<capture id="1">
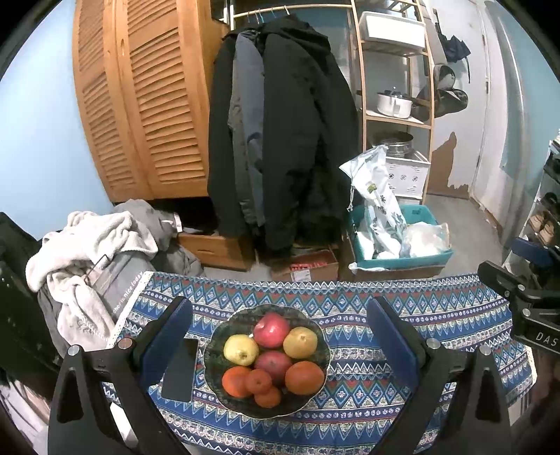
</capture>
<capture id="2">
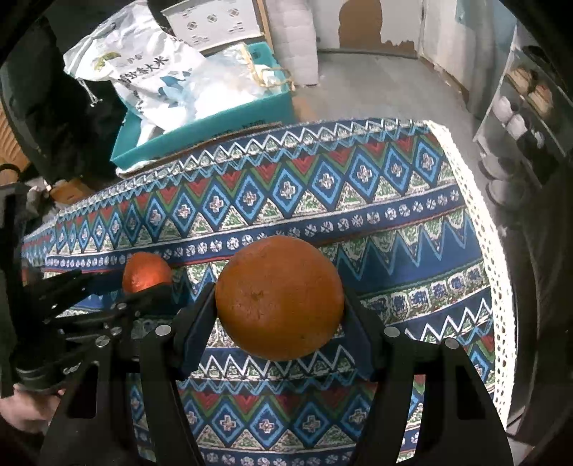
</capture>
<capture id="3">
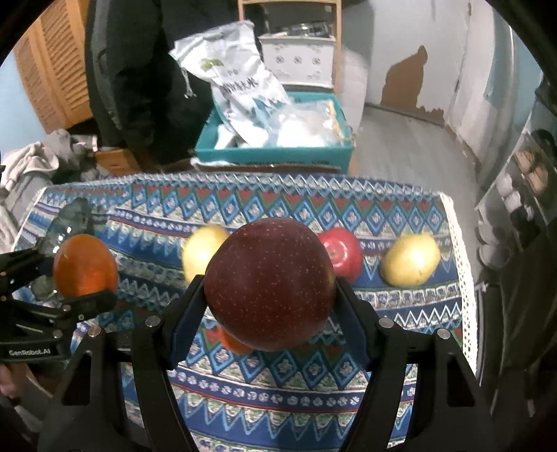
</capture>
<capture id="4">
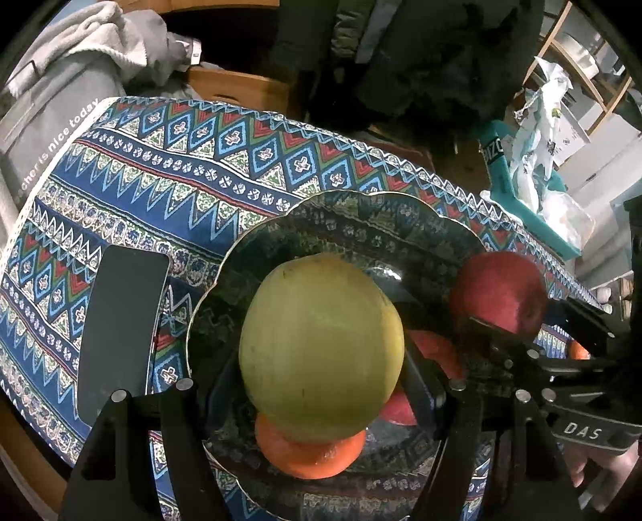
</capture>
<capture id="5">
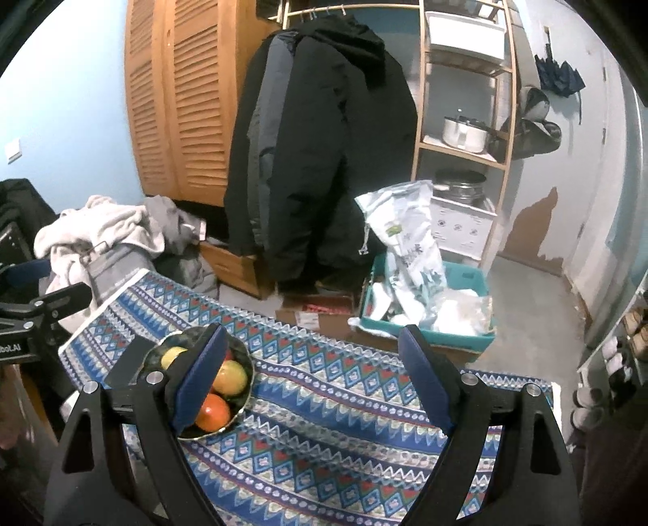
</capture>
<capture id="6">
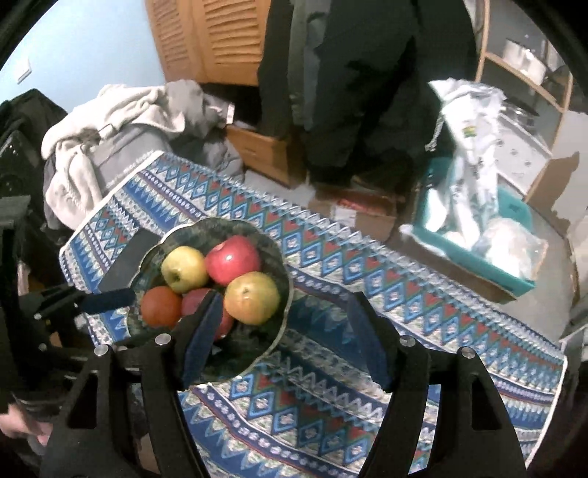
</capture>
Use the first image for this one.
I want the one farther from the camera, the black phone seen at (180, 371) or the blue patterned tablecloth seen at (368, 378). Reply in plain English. The black phone is further away.
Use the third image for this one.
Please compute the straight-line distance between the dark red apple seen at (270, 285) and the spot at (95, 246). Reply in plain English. 149 millimeters or so.
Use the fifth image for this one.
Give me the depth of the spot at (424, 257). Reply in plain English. I'd estimate 634 millimeters.
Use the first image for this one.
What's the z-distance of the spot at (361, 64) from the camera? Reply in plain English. That's 539 millimeters.
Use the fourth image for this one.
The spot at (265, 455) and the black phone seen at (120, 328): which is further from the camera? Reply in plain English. The black phone seen at (120, 328).
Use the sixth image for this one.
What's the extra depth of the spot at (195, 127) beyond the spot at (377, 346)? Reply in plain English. The spot at (195, 127) sits 628 millimeters further back.
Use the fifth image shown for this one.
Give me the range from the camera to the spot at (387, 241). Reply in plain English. About 548 millimeters.
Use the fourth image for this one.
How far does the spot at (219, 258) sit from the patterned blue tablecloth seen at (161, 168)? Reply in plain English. Roughly 109 millimeters in a straight line.
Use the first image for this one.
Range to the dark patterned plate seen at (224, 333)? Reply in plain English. It's roughly 415 millimeters from the lens.
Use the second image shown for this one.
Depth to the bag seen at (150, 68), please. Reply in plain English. The depth is 306 millimeters.
